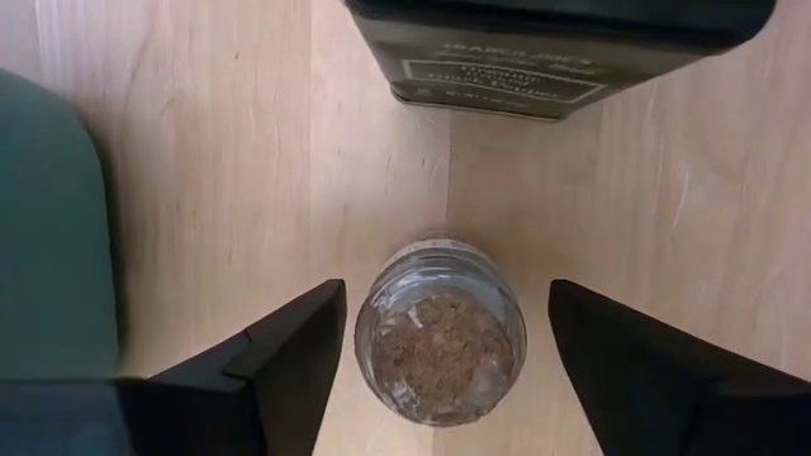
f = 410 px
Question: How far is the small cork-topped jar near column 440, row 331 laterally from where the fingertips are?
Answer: 0.4 cm left

